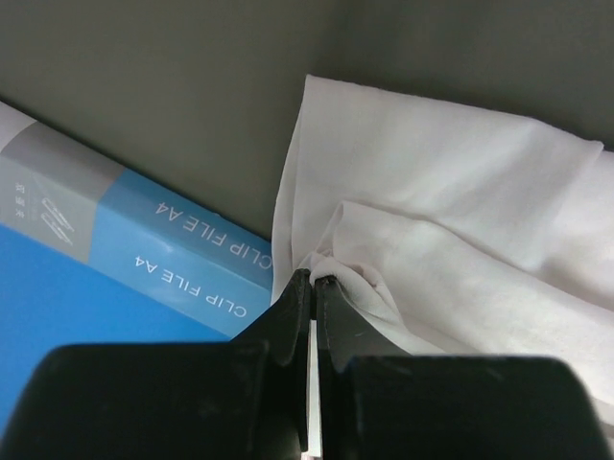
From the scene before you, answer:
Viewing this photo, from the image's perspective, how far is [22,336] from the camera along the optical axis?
0.20 m

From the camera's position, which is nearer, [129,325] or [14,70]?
[14,70]

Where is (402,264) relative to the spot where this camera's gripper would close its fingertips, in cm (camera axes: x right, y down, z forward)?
(3.5, -0.5, 0.0)

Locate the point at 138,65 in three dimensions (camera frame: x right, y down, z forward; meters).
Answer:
(-0.066, -0.063, 0.142)

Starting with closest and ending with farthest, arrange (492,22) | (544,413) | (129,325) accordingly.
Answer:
(544,413), (492,22), (129,325)

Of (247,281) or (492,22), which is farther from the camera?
(247,281)

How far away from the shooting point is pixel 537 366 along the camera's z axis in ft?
0.11

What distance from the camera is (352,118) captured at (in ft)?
0.42

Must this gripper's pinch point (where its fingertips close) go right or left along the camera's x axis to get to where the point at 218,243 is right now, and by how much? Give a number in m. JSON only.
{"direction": "left", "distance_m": 0.040}

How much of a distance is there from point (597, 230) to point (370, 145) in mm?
89

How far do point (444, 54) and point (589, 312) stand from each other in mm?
109

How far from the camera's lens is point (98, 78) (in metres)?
0.15

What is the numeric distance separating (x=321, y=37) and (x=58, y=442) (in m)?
0.13

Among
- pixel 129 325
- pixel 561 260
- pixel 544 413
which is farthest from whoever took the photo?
pixel 129 325

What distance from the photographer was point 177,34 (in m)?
0.14

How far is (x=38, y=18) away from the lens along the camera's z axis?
0.14 metres

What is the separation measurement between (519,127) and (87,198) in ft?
0.53

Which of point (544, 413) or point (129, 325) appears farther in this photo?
point (129, 325)

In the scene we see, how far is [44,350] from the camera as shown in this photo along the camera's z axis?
0.666ft

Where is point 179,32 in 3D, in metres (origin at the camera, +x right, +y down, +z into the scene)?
(-0.048, -0.072, 0.135)

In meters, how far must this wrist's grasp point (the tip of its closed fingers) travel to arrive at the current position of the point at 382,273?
0.03

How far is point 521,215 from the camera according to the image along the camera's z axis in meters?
0.13

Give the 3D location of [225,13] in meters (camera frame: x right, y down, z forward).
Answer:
(-0.030, -0.076, 0.130)

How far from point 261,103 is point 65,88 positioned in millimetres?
82

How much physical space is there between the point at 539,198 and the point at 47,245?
7.90 inches

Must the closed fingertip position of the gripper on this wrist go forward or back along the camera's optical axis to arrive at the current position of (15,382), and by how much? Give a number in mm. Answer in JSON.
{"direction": "forward", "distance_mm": 73}

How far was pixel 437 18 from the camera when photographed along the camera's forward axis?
12.2cm
